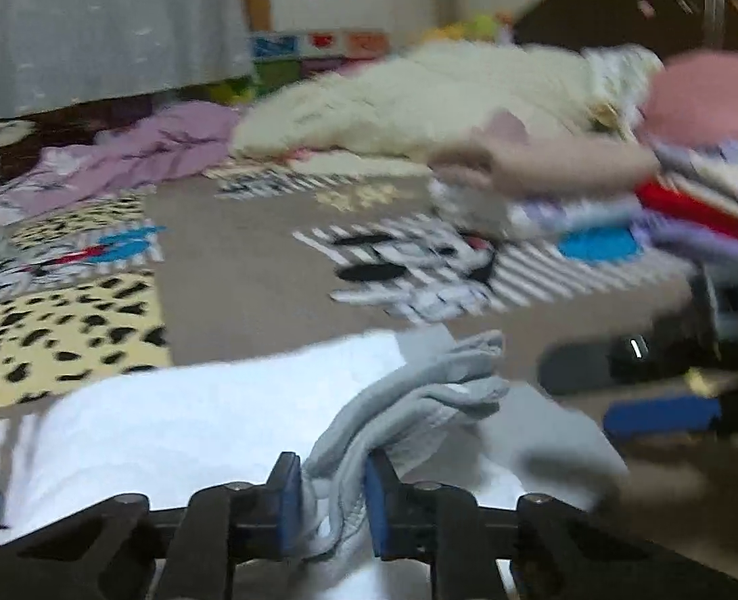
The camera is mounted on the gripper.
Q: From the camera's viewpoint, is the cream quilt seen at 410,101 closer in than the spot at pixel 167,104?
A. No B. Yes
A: B
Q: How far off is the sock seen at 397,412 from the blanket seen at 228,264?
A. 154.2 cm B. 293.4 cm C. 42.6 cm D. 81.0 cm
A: C
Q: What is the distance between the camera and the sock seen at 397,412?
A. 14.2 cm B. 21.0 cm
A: A
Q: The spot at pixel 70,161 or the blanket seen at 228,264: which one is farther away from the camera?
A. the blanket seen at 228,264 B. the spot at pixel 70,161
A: B
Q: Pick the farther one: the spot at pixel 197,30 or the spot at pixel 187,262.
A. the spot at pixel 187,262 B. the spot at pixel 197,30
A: B
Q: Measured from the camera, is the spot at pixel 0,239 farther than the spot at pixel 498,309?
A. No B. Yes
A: B
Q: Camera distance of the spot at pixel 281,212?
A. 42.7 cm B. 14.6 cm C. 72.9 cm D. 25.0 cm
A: C
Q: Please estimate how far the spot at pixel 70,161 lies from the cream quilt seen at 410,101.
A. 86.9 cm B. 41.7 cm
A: A
